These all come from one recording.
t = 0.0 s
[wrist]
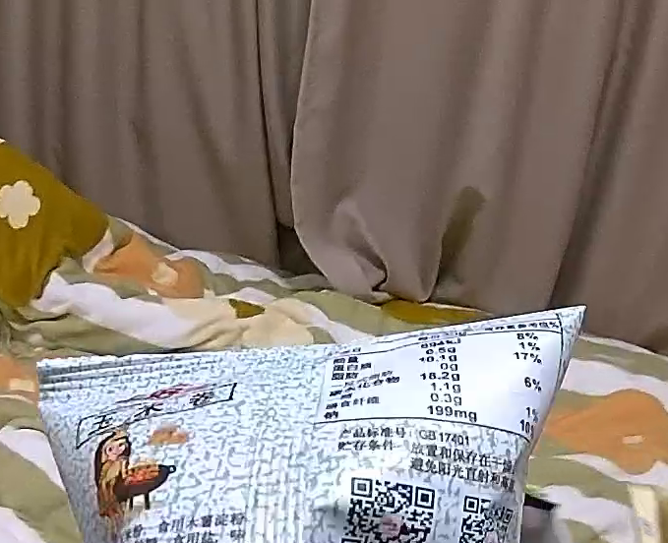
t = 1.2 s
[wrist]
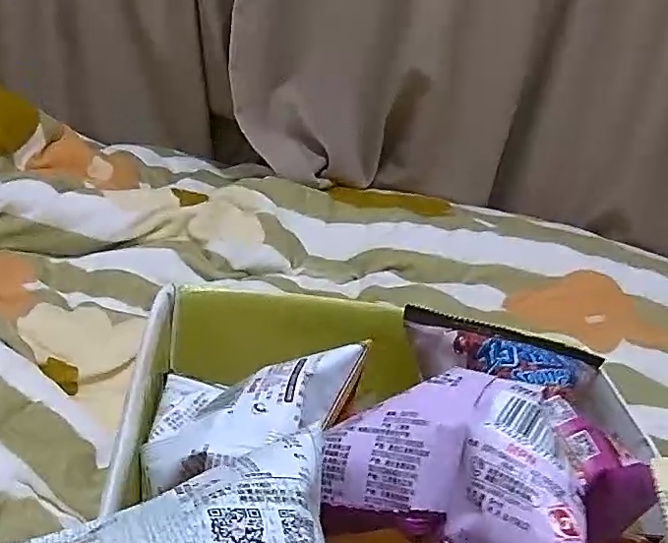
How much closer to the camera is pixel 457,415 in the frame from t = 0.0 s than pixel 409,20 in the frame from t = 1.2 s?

1.18 m.

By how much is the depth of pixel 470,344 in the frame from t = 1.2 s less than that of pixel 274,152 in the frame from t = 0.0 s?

1.08 m.

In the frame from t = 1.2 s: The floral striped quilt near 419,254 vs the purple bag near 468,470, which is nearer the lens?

The purple bag.

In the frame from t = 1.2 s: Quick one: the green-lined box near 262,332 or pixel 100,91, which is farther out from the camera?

Pixel 100,91.

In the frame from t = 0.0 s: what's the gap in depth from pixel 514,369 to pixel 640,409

About 1.01 m.

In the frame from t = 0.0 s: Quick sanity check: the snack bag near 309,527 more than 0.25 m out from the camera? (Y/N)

N.

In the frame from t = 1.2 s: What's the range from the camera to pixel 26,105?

About 1.08 m.

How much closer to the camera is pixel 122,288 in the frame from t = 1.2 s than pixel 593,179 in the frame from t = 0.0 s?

0.52 m.

